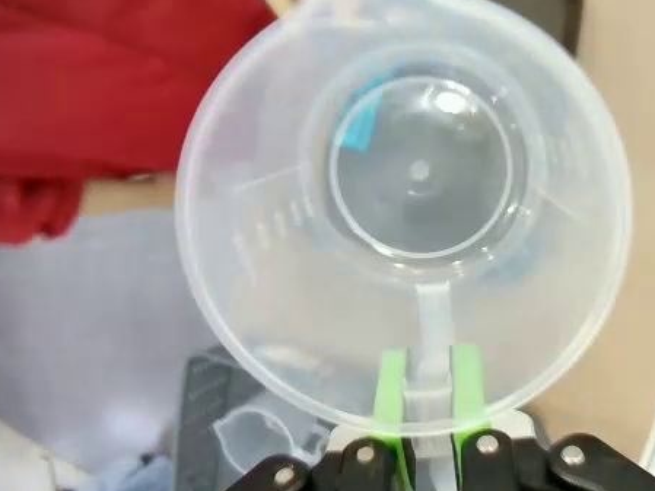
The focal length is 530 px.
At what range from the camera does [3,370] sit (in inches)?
82.79

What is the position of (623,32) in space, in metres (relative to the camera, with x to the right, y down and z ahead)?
(0.366, -0.270, 0.555)

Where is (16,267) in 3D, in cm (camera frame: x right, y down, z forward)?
(-134.3, 9.7, 201.8)

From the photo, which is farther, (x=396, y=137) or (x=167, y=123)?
(x=167, y=123)

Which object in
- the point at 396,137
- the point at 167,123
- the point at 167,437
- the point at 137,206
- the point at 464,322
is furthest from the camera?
the point at 167,437

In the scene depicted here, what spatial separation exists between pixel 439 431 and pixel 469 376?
0.065ft

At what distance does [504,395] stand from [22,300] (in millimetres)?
2353

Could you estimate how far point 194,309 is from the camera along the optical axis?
1.77 meters

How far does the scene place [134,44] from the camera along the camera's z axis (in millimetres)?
576

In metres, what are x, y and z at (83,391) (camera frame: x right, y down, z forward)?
(-0.998, 0.586, 1.950)

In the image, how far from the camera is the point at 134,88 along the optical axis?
1.983 feet

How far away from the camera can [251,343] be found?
0.11 m

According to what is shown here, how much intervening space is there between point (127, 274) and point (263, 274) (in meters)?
1.85

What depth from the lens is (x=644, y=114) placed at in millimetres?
558

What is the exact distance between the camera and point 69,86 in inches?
20.69

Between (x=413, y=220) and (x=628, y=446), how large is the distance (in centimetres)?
60.9

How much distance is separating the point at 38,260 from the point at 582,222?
88.31 inches

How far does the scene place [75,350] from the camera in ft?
6.38

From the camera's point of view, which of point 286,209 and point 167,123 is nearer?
point 286,209

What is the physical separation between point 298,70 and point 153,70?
566mm

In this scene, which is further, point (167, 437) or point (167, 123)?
point (167, 437)

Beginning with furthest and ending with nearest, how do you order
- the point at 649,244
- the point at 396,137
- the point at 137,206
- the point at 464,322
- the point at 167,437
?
the point at 167,437 > the point at 137,206 > the point at 649,244 > the point at 396,137 > the point at 464,322

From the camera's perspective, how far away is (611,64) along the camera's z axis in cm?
56.4
